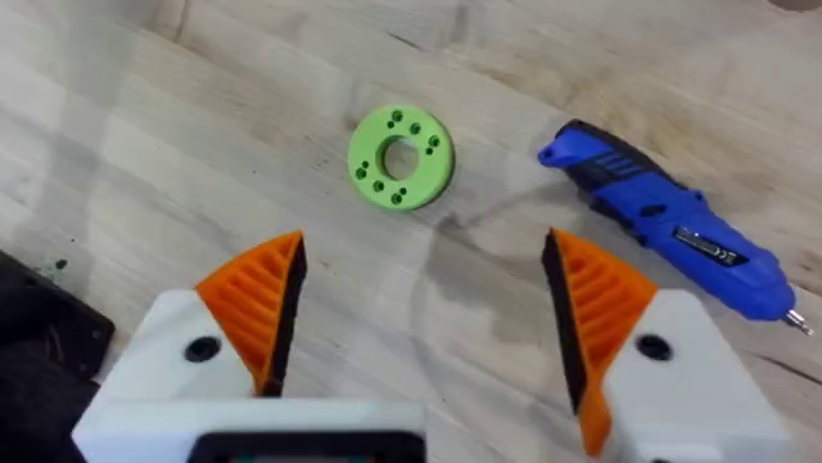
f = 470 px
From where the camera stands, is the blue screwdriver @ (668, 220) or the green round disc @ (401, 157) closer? the blue screwdriver
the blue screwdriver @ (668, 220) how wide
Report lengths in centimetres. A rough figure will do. approx. 5 cm
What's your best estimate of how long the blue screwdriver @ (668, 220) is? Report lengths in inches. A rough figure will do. approx. 8 in
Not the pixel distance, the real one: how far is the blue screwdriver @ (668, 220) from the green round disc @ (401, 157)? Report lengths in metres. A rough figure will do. approx. 0.22 m
